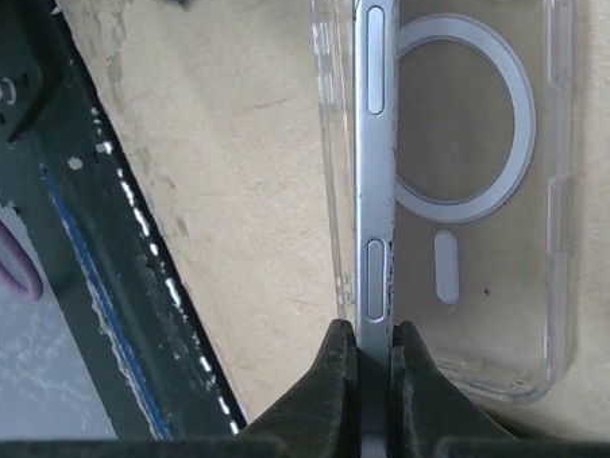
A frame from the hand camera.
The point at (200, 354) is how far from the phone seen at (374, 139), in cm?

19.2 cm

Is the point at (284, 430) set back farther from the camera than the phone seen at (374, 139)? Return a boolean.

false

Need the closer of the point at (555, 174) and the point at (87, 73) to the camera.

the point at (555, 174)

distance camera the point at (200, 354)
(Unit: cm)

27.3 cm

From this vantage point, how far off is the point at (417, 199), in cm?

17.4 cm

